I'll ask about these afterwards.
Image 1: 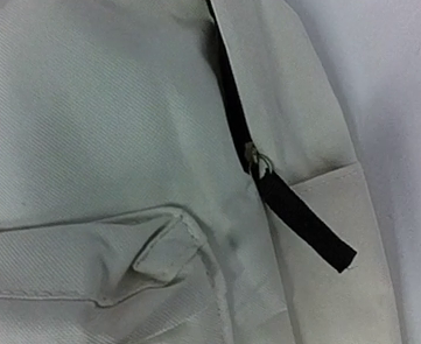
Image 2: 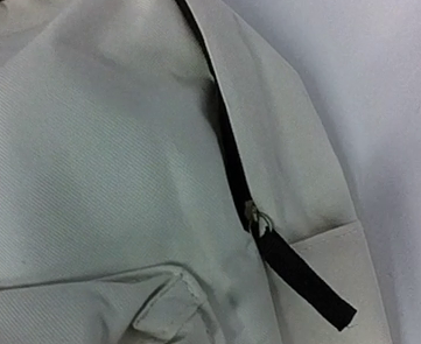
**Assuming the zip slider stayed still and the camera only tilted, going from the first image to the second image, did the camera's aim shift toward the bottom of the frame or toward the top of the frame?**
toward the top of the frame

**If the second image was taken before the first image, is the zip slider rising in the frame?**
yes

